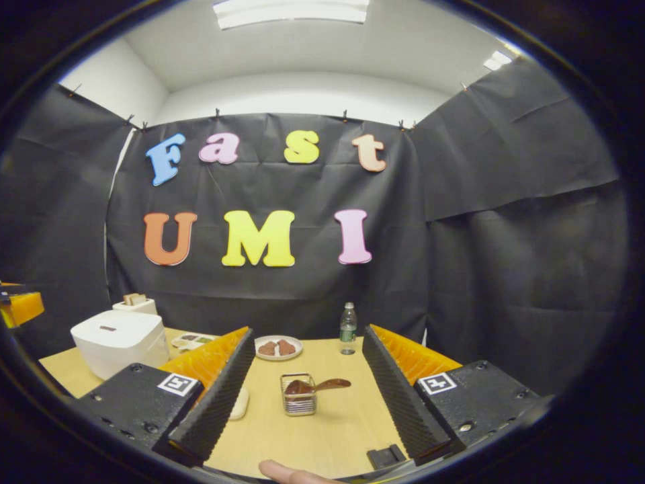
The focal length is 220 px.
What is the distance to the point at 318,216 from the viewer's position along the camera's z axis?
1089 millimetres

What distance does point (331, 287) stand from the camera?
103.7 centimetres

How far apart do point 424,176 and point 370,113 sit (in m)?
0.635

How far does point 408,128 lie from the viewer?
4.141ft

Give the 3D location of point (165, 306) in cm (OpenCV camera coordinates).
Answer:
(-79.3, 37.4, 83.9)

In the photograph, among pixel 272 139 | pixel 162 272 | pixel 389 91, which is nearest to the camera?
pixel 162 272

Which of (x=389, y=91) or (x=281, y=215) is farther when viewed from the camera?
(x=389, y=91)

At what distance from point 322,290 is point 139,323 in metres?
0.810

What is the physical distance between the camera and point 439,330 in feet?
3.138

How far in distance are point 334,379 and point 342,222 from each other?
86.2 centimetres

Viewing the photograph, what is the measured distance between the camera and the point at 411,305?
1.092 m

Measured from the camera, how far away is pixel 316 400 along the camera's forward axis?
0.369 metres

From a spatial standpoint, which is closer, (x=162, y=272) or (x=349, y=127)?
(x=162, y=272)

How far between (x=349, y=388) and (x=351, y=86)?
2.106 m

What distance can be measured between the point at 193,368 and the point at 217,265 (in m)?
0.986

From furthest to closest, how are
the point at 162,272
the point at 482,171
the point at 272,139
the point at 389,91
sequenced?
the point at 389,91 > the point at 272,139 > the point at 162,272 > the point at 482,171

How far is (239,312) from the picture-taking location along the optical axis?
0.936 meters

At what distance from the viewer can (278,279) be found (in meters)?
1.003

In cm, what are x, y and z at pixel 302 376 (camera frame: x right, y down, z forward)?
(-4.5, 38.6, 44.9)

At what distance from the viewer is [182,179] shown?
0.959m

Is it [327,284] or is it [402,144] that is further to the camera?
[402,144]

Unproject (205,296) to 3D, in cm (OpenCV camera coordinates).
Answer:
(-56.6, 30.2, 90.9)

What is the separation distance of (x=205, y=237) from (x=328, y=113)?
114.5 cm
